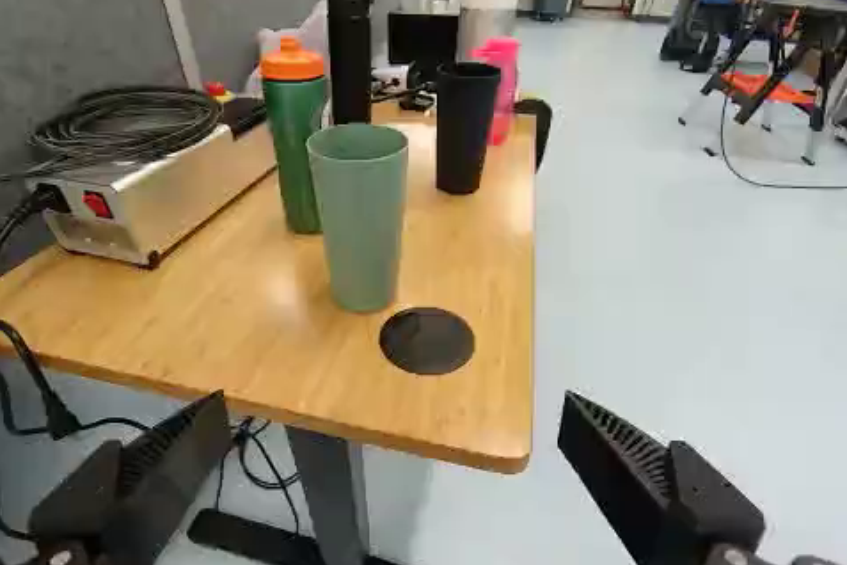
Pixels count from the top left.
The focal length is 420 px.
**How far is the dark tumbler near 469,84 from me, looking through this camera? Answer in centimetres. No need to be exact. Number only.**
54

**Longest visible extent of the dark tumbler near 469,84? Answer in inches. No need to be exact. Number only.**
7

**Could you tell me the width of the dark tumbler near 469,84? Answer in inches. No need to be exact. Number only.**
3

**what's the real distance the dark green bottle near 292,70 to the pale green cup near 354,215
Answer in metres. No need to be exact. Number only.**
0.19

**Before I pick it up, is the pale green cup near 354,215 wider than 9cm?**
no

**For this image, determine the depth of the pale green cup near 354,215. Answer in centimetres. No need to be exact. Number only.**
36

